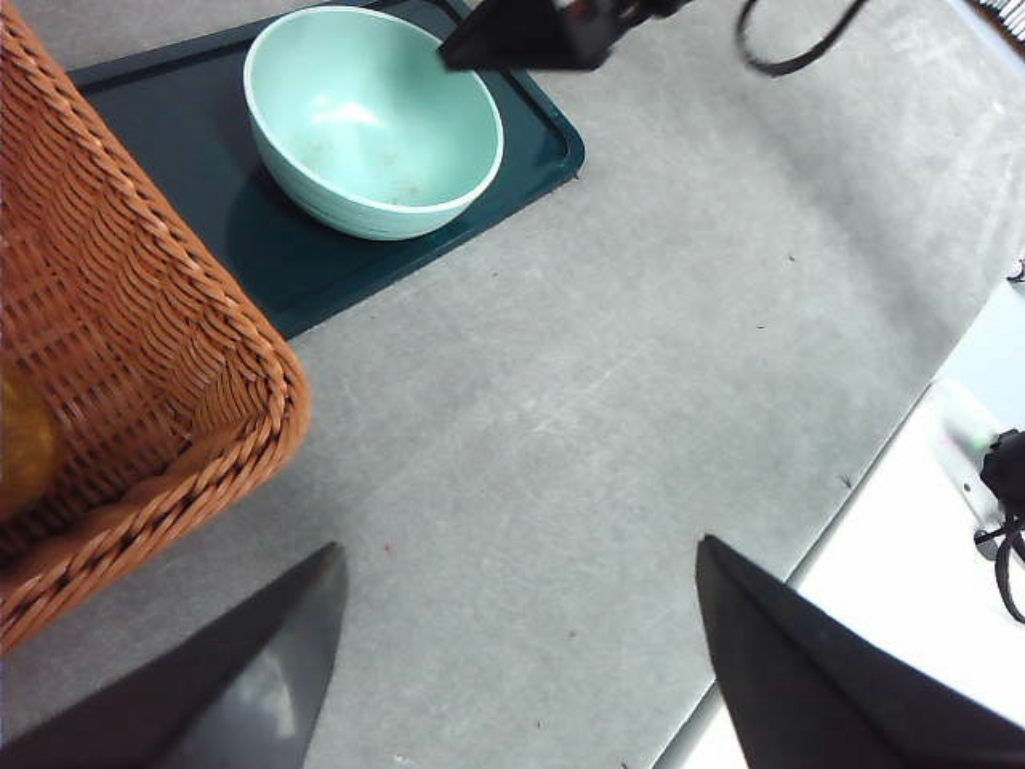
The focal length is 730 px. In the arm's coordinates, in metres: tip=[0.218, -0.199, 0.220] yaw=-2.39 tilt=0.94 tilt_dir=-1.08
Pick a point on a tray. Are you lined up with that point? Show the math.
Tray: at (172, 103)
Spot straight below the gripper: (358, 710)
Gap right in the image ≈ -0.124 m
Gap up in the image ≈ 0.268 m
Image right, in the arm's axes = (cos(yaw), sin(yaw)) = (cos(-2.39), sin(-2.39)) = (-0.731, -0.683)
Image up, in the arm's axes = (-sin(yaw), cos(yaw)) = (0.683, -0.731)
Move = gap right × image right + gap up × image up = -0.124 × (-0.731, -0.683) + 0.268 × (0.683, -0.731) = (0.274, -0.111) m
Goal = tip + move = (0.218, -0.199) + (0.274, -0.111) = (0.492, -0.310) m
Distance to move = √(0.274² + (-0.111)²) = 0.296 m
Lined up (within 0.02 m)? 0.296 ≥ 0.02, so no
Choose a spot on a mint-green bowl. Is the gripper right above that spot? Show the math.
Mint-green bowl: at (381, 140)
Spot straight below the gripper: (358, 710)
Gap right in the image ≈ -0.022 m, after correcting for the viewing angle (in raw pixels, the point is right of the landing spot)
Gap up in the image ≈ 0.281 m
Image right, in the arm's axes = (cos(yaw), sin(yaw)) = (cos(-2.39), sin(-2.39)) = (-0.731, -0.683)
Image up, in the arm's axes = (-sin(yaw), cos(yaw)) = (0.683, -0.731)
Move = gap right × image right + gap up × image up = -0.022 × (-0.731, -0.683) + 0.281 × (0.683, -0.731) = (0.208, -0.190) m
Goal = tip + move = (0.218, -0.199) + (0.208, -0.190) = (0.426, -0.389) m
Distance to move = √(0.208² + (-0.190)²) = 0.282 m
Lined up (within 0.02 m)? 0.282 ≥ 0.02, so no
